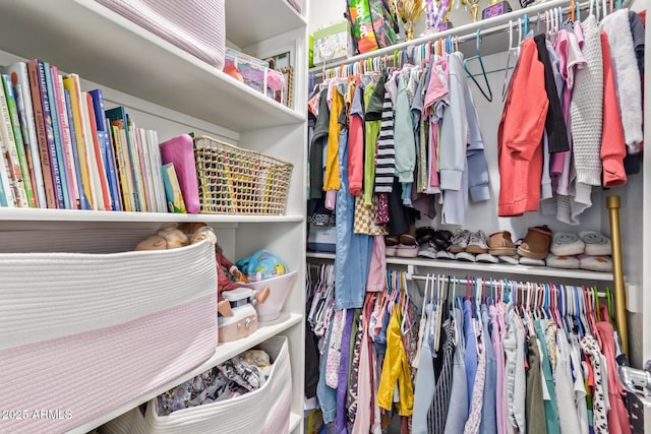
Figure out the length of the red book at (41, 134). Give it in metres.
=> Approximately 0.27 metres
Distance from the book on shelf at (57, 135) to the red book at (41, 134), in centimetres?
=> Approximately 2 centimetres
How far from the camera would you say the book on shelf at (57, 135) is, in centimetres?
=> Approximately 66 centimetres
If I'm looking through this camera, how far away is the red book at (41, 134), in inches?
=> Approximately 25 inches
